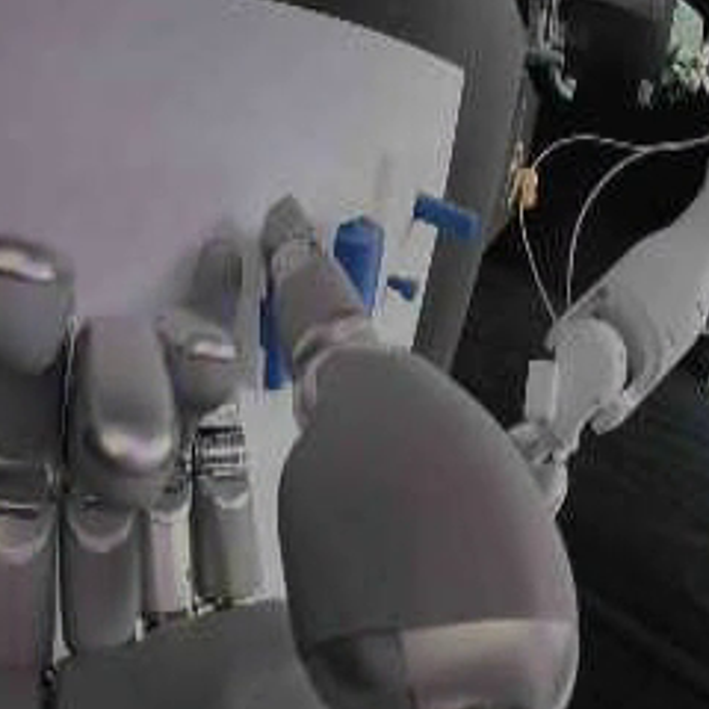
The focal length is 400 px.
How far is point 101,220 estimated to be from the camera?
0.088 m

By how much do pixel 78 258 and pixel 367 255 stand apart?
115mm

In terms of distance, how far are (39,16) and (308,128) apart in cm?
11.3

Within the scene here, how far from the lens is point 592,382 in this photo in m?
0.380

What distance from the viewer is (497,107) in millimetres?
500

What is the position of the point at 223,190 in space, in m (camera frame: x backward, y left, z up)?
(-0.125, 0.043, 0.046)

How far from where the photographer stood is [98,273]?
9.2cm

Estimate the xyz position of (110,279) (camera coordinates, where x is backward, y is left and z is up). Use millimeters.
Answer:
(-96, 67, 18)

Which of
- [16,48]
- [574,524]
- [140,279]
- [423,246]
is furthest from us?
[574,524]

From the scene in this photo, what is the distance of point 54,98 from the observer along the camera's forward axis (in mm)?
66

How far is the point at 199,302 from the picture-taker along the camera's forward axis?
132 mm

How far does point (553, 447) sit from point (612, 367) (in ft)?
0.315

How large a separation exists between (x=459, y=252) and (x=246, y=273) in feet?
1.416

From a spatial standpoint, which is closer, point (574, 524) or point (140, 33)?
point (140, 33)

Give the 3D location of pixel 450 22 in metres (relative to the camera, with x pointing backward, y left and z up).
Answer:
(-0.269, -0.084, 0.204)

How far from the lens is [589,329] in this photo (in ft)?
1.278

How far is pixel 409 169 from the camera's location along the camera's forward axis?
265mm

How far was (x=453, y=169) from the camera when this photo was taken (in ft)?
1.246

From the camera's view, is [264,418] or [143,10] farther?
[264,418]

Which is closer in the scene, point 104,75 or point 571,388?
point 104,75

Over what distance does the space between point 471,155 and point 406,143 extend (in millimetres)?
219

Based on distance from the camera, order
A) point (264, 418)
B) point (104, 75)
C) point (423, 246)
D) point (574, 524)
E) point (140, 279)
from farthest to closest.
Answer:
point (574, 524), point (423, 246), point (264, 418), point (140, 279), point (104, 75)

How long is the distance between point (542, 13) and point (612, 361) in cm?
101.5
